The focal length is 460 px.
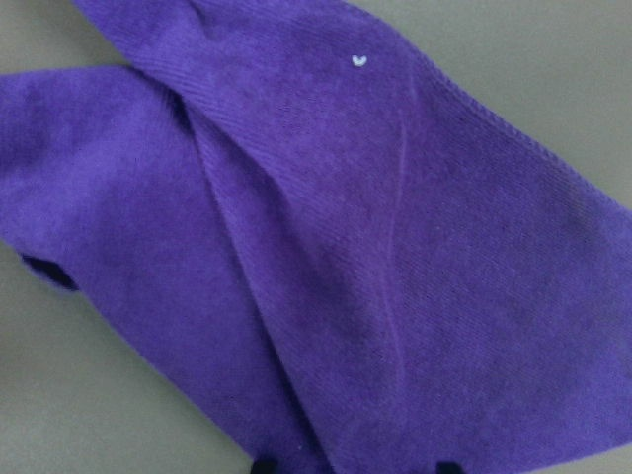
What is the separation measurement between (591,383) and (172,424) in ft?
0.503

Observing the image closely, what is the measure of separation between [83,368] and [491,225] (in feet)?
0.481

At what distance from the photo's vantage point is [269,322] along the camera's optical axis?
13.5 cm

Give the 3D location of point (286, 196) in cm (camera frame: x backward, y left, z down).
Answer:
(-12.4, 0.8, -1.1)

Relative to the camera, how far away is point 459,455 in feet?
0.528

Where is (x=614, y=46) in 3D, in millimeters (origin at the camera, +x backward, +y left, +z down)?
(-175, -114, -73)

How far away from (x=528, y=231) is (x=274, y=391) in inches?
4.22

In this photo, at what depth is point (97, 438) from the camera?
0.147 m

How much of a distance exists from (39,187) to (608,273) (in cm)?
19.5

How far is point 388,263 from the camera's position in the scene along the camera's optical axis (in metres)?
0.146

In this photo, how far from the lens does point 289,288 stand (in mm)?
134

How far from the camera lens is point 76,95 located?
128 millimetres

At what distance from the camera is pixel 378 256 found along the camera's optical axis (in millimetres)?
136

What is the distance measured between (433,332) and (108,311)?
105 mm

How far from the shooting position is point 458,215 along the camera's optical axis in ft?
0.539

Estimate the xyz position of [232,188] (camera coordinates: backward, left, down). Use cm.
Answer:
(-13.0, 2.4, -1.3)

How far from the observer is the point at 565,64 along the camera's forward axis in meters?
0.171

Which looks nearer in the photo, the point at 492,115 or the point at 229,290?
the point at 229,290

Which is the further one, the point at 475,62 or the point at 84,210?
the point at 475,62

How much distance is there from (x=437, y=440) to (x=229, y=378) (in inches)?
3.04

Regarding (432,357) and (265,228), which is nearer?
(265,228)
